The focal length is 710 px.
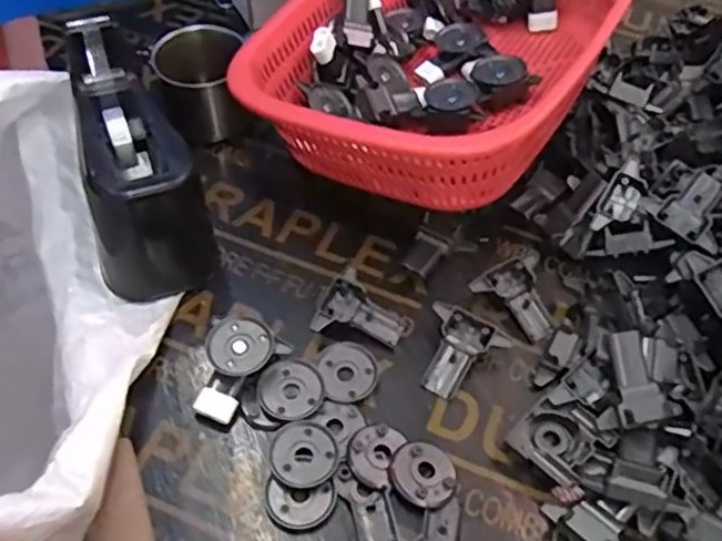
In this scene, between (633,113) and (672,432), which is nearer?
(672,432)

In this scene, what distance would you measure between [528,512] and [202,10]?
21.94 inches

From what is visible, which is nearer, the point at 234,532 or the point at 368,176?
the point at 234,532

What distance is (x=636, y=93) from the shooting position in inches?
22.54

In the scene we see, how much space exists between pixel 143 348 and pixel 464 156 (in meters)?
0.237

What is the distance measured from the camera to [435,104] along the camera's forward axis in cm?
55.5

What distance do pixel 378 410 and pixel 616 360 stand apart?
0.152 m

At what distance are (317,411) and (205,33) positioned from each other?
12.85 inches

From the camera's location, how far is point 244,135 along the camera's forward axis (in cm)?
60.6

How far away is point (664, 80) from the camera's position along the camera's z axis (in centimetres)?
59.6

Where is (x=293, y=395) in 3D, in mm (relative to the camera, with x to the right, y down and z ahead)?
(-44, 81, 460)

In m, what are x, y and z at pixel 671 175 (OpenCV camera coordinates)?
(0.229, -0.070, 0.525)

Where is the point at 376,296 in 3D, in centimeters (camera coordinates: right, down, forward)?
(1.1, 1.9, 50.8)

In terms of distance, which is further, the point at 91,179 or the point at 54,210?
the point at 54,210

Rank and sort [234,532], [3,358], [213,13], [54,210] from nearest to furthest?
[234,532] → [54,210] → [213,13] → [3,358]

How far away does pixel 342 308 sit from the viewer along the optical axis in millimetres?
497

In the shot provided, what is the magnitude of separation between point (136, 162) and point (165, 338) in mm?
130

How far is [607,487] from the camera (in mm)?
407

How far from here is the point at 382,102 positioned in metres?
0.552

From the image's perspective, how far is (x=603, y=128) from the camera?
1.835ft

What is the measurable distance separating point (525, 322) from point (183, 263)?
285 mm

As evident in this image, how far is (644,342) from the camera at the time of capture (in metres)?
0.459

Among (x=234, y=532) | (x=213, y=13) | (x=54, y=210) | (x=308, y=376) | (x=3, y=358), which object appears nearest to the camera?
(x=234, y=532)
